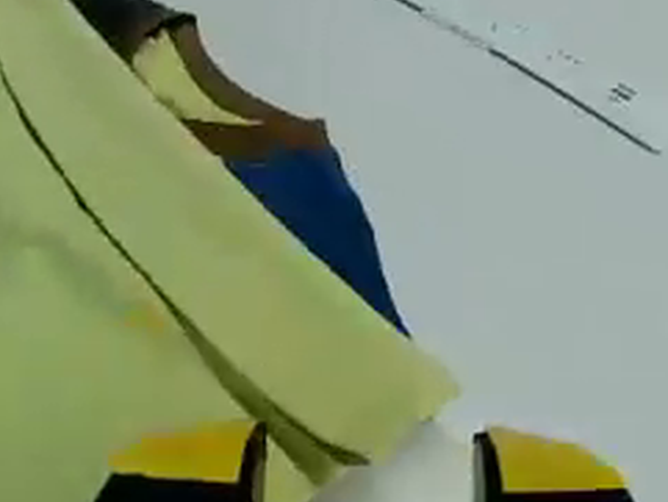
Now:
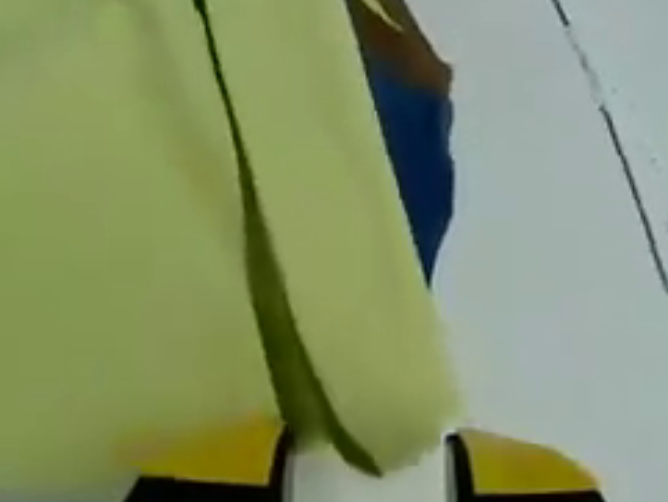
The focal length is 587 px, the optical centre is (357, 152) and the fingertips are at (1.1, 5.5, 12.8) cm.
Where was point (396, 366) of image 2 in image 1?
[366, 383]
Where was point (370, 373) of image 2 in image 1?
[344, 400]
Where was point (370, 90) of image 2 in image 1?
[246, 188]
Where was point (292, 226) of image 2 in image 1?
[232, 320]
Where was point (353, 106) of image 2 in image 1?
[236, 209]
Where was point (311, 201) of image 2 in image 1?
[238, 293]
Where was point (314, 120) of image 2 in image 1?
[213, 235]
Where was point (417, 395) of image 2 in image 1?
[393, 394]
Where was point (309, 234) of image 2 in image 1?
[248, 318]
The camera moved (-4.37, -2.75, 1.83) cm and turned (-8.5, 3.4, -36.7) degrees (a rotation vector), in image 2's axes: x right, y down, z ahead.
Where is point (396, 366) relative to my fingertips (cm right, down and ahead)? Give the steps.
In image 1: (366, 383)
Lens distortion: small
Without the rotation = (366, 383) rotated by (8.5, -3.4, 36.7) degrees = (225, 245)
Disparity in x = 225 - 396 = -171 px
Pixels from centre = 225 - 357 = -132 px
Depth = (focal length * move right - pixels from centre * move ahead) / disparity = (587 * (-4.37) - (-132) * 1.83) / (-171) = (-2565.19 - (-241.56)) / (-171) = -2323.63 / (-171) = 13.6 cm
Right of the camera: about 0.9 cm
Down from the camera: about 5.2 cm
Offset = (right, down, depth) - fingertips = (0.9, 5.2, 13.6) - (1.1, 5.5, 12.8) = (-0.2, -0.3, 0.8) cm
Would closing now pinch that exact spot? maybe
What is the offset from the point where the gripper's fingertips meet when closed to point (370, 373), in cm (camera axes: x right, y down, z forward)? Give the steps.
In image 1: (344, 400)
Lens distortion: significant, but it mostly cancels in the depth
Without the rotation = (344, 400) rotated by (8.5, -3.4, 36.7) degrees = (198, 246)
Disparity in x = 198 - 370 = -172 px
Pixels from centre = 198 - 357 = -159 px
Depth = (focal length * move right - pixels from centre * move ahead) / disparity = (587 * (-4.37) - (-159) * 1.83) / (-172) = (-2565.19 - (-290.97)) / (-172) = -2274.22 / (-172) = 13.2 cm
Right of the camera: about 0.3 cm
Down from the camera: about 5.2 cm
Offset = (right, down, depth) - fingertips = (0.3, 5.2, 13.2) - (1.1, 5.5, 12.8) = (-0.8, -0.3, 0.4) cm
Would closing now pinch that exact spot? maybe
